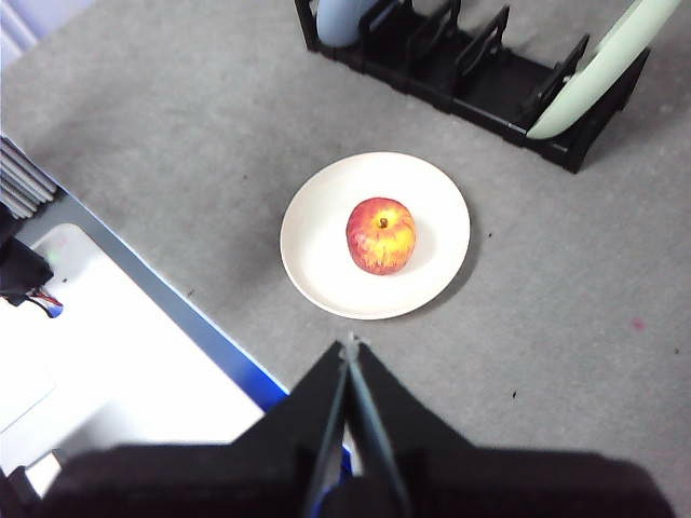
In terms of real-world dimensions, which object is larger, the plate at (322,270) or the apple at (380,231)? Answer: The plate
Imagine sliding the apple at (380,231) to where the plate at (322,270) is: how far left/right, up/down and forward/back does it go, by the camera's axes? Answer: Left by 59 millimetres, down by 38 millimetres and forward by 58 millimetres
